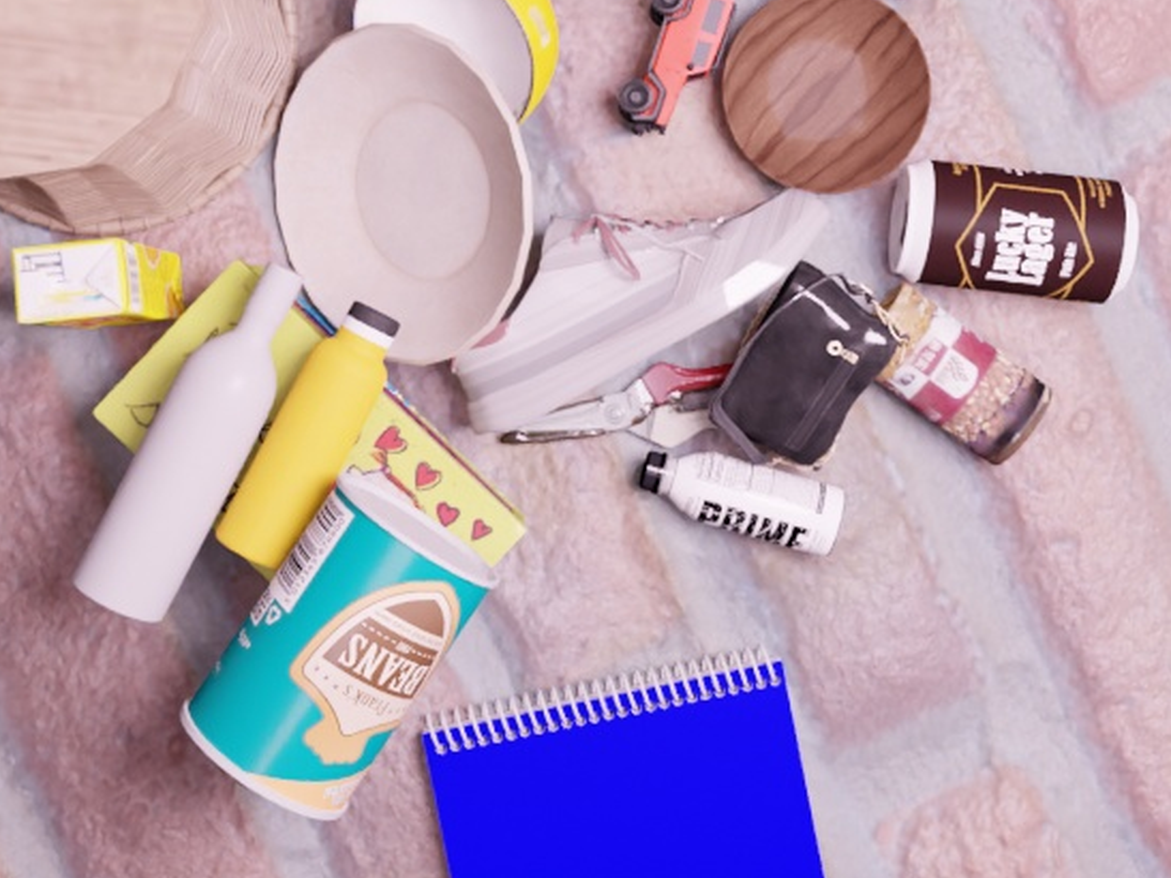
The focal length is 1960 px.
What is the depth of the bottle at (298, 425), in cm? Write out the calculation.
Edges: (383, 313), (242, 559)
Real size ≈ 15.0 cm
Size in the image = √((383 − 242)² + (559 − 313)²) = 284 px
Distance = focal length × real size ÷ size in the image = 1960 × 15.0 ÷ 284 = 103.5 cm
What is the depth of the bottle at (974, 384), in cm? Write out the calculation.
Edges: (882, 305), (1040, 422)
Real size ≈ 11.2 cm
Size in the image = √((1040 − 882)² + (422 − 305)²) = 197 px
Distance = focal length × real size ÷ size in the image = 1960 × 11.2 ÷ 197 = 111.4 cm
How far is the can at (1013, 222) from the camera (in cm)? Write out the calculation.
Edges: (891, 217), (1138, 246)
Real size ≈ 14.1 cm
Size in the image = √((1138 − 891)² + (246 − 217)²) = 249 px
Distance = focal length × real size ÷ size in the image = 1960 × 14.1 ÷ 249 = 111.0 cm
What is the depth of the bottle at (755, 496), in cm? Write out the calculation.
Edges: (640, 468), (840, 524)
Real size ≈ 11.9 cm
Size in the image = √((840 − 640)² + (524 − 468)²) = 208 px
Distance = focal length × real size ÷ size in the image = 1960 × 11.9 ÷ 208 = 112.1 cm
